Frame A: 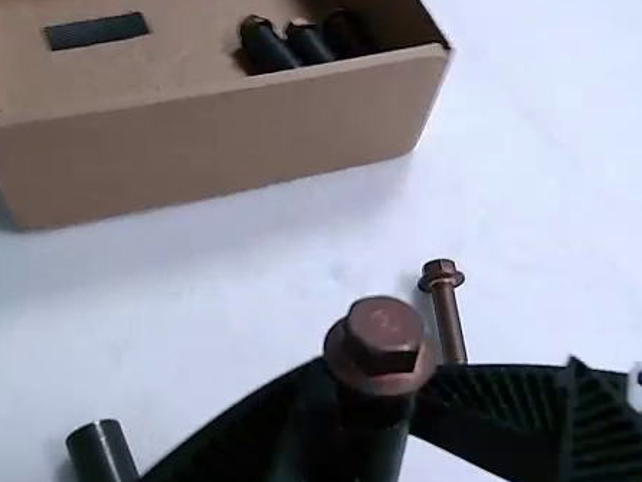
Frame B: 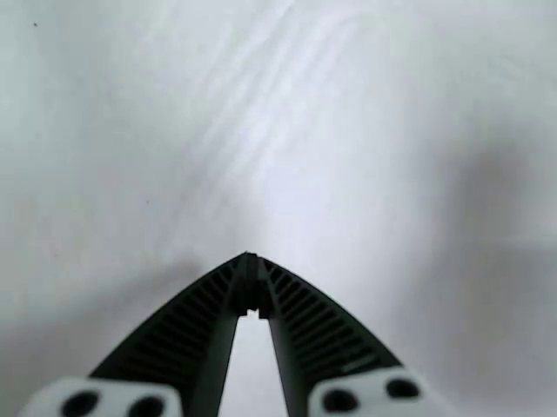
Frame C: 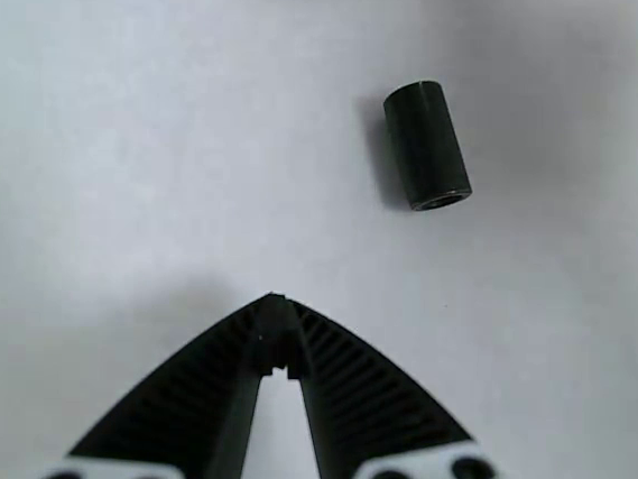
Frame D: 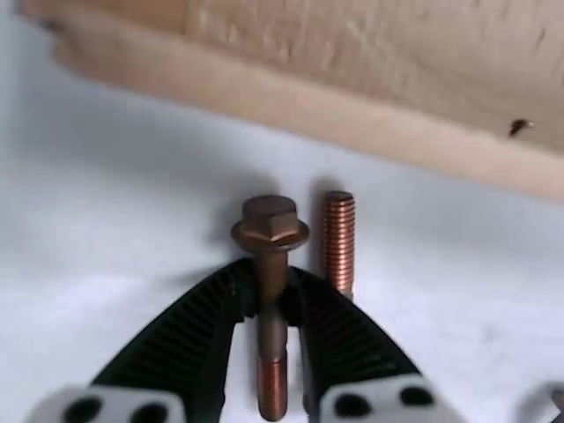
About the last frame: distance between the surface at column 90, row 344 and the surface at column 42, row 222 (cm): 3.7
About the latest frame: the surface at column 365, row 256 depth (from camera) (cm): 10.8
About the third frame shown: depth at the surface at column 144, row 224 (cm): 15.9
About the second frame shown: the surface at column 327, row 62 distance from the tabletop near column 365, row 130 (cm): 3.1
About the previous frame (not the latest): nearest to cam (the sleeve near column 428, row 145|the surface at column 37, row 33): sleeve near column 428, row 145
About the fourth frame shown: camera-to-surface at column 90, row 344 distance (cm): 11.3
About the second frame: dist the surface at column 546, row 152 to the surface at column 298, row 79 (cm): 10.1
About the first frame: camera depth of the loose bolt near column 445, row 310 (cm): 26.7
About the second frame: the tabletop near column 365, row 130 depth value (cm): 15.2
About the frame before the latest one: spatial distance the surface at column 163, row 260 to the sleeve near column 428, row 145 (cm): 8.7
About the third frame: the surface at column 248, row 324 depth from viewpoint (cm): 11.9
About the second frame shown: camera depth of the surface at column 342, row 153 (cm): 15.1
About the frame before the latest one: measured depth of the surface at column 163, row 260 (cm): 15.6
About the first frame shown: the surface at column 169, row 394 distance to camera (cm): 24.7
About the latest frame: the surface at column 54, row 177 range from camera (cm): 9.8
